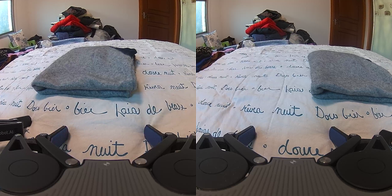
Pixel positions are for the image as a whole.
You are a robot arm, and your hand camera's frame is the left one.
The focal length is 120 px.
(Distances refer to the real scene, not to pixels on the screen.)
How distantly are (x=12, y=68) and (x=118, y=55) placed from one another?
527 mm

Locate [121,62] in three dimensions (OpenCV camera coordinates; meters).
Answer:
(0.042, -0.065, 0.208)

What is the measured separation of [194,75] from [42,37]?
309.8 centimetres

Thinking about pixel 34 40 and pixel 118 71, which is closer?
pixel 118 71

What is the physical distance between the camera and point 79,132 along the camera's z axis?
14.4cm

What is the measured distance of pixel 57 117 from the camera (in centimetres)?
17.0

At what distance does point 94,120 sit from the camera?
159mm

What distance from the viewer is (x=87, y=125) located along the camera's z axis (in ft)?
0.498

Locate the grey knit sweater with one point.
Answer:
(90,72)

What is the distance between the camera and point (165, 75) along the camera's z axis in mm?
248

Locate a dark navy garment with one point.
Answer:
(126, 51)

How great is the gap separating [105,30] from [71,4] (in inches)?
41.32

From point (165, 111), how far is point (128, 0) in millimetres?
2653

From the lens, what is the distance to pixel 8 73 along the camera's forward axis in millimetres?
407

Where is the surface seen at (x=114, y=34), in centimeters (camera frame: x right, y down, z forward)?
(29.5, -122.4, 201.7)

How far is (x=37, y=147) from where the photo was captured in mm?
80

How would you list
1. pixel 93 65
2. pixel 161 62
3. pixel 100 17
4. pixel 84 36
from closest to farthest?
pixel 93 65, pixel 161 62, pixel 84 36, pixel 100 17

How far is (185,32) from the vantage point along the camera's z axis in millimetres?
959

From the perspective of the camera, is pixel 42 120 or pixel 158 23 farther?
pixel 158 23
